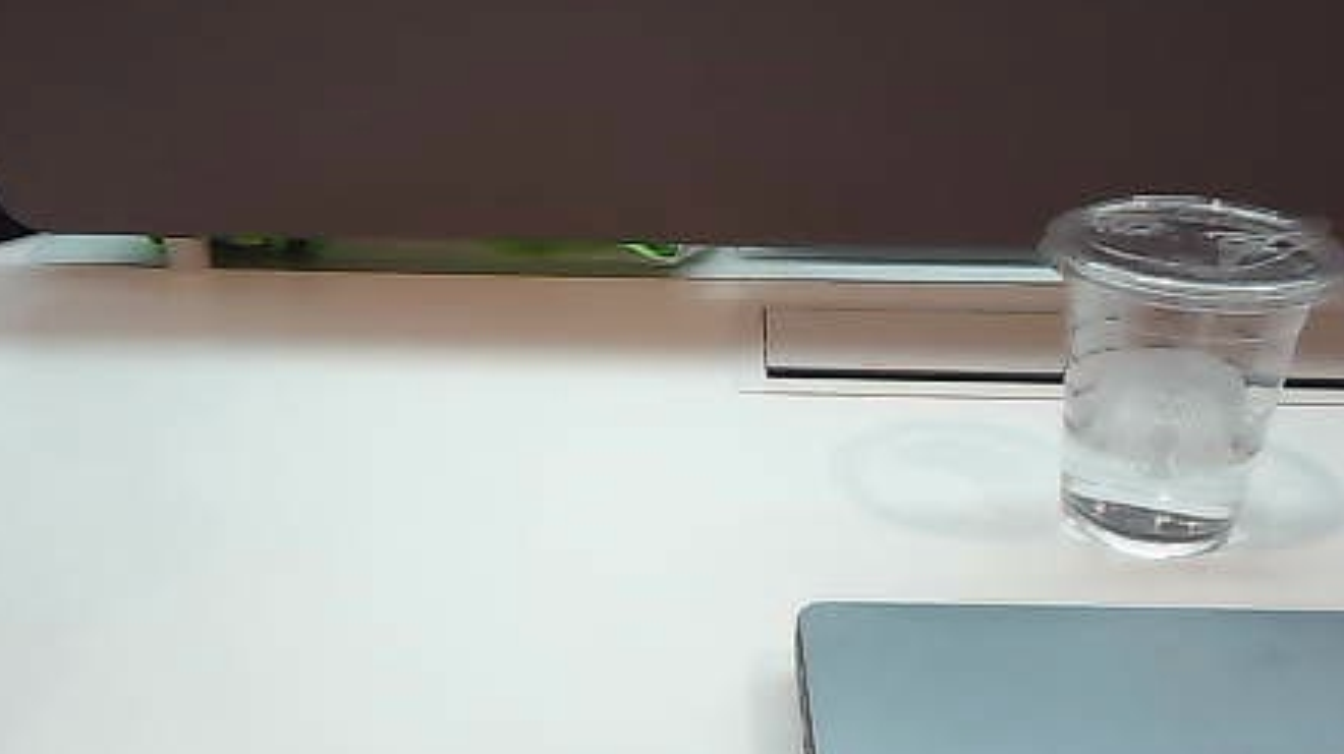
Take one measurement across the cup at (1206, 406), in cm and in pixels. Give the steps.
Actual size ≈ 12.2 cm
Edges: (1190, 195), (1217, 545)
Apparent size = √((1217 − 1190)² + (545 − 195)²) = 351 px
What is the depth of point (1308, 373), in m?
0.633
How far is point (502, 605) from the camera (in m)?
0.455
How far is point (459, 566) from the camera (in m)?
0.480
